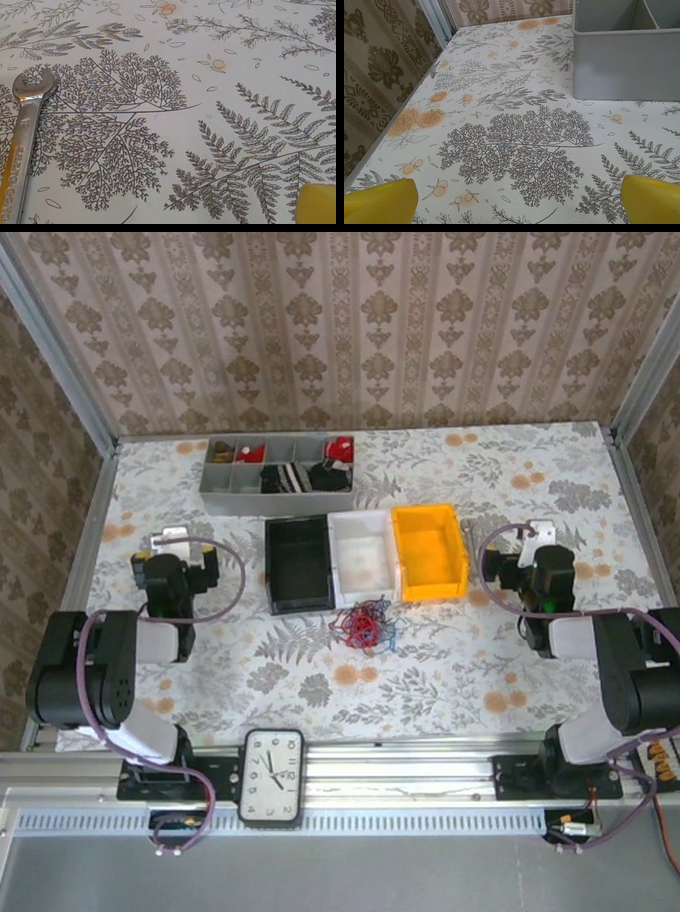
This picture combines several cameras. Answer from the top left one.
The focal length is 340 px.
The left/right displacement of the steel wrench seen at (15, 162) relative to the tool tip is 5.9 centimeters to the left.
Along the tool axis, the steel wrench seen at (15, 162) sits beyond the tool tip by 7.3 centimeters.
